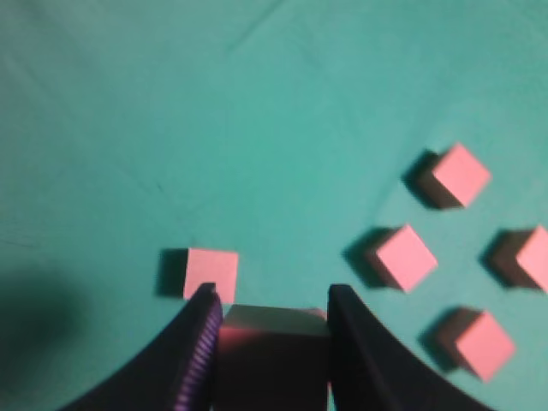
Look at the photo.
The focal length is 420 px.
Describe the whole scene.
The camera looks down past a dark gripper at a teal-green surface with several small pinkish-red cubes on it. Most of the cubes are grouped on the right, and one sits apart to the left, near a gripper finger. A dark, blurry object is visible between the fingers at the bottom, and there is a dark shadow at the lower left.
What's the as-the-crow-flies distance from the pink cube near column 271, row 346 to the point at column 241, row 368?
My estimate is 1 centimetre.
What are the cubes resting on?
A green surface
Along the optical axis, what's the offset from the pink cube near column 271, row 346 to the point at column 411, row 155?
21 centimetres farther.
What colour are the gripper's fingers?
Black
